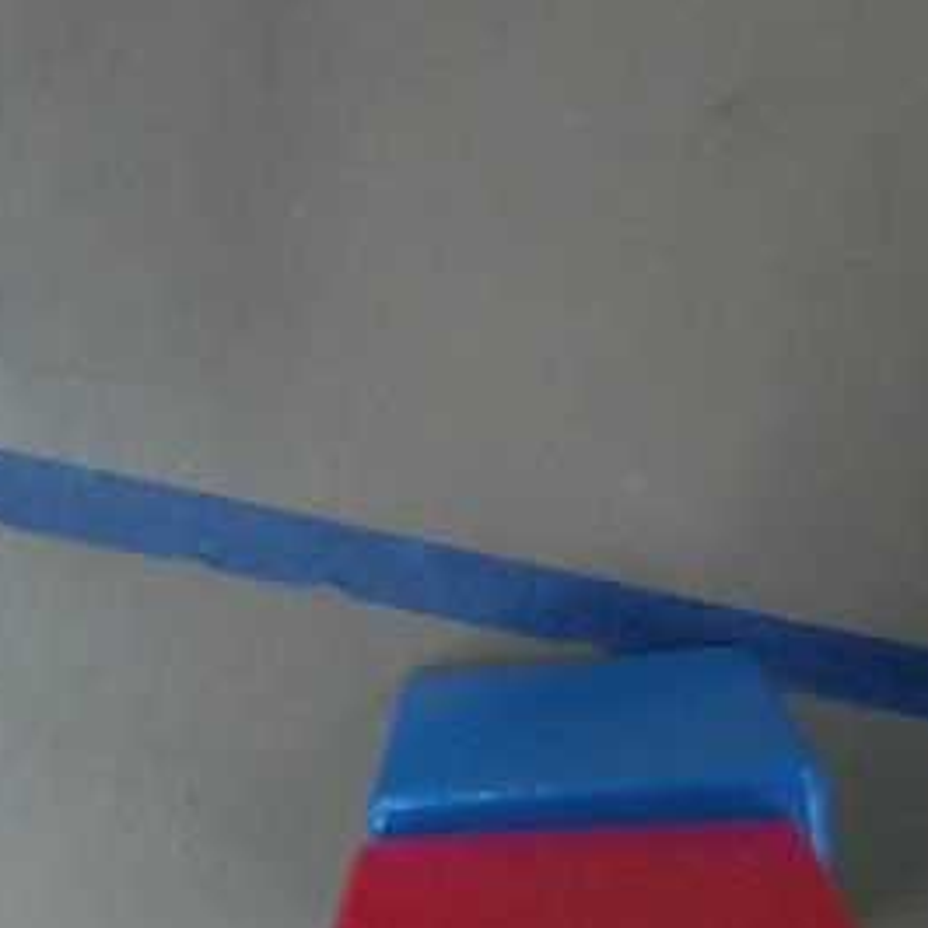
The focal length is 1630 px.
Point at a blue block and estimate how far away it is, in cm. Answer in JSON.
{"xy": [639, 737], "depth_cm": 18.7}
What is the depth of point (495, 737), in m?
0.192
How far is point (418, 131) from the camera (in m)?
0.204
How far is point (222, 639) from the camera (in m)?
0.221
